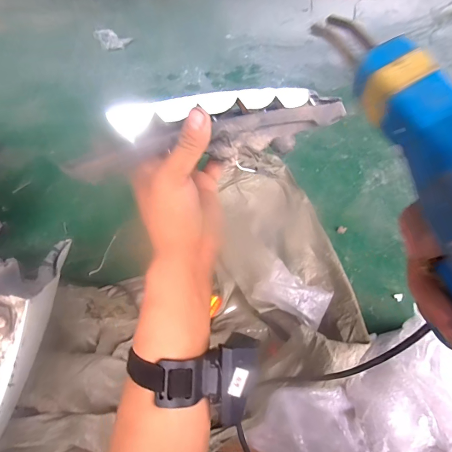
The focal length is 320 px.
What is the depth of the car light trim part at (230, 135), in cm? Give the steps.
Opposite edges: (70, 163), (329, 124)
Real size ≈ 23.1 cm
Size in pixels = √((329 - 70)² + (163 - 124)²) = 262 px
Distance = focal length × real size / size in pixels = 320 × 23.1 / 262 = 28.2 cm
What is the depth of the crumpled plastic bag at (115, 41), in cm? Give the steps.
Opposite edges: (93, 32), (127, 45)
Real size ≈ 15.4 cm
Size in pixels = √((127 - 93)² + (45 - 32)²) = 36 px
Distance = focal length × real size / size in pixels = 320 × 15.4 / 36 = 136.9 cm
